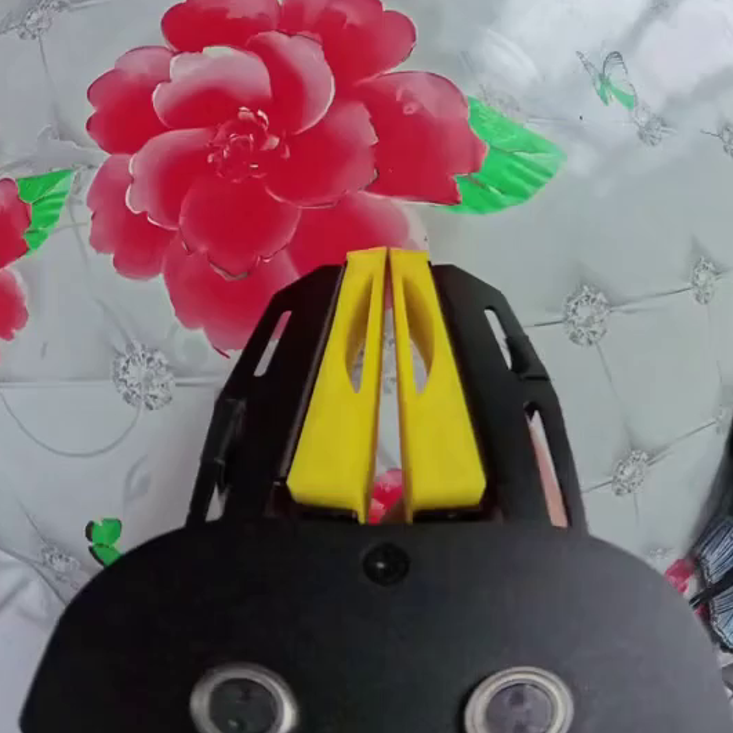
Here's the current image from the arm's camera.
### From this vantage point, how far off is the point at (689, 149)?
192 millimetres

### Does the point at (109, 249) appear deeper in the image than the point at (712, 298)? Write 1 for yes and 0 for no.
0

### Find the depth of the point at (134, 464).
190 millimetres

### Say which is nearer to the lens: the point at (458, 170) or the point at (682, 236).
The point at (458, 170)

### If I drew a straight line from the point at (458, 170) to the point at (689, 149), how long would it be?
200 millimetres

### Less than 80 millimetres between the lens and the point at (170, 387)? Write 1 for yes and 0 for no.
0

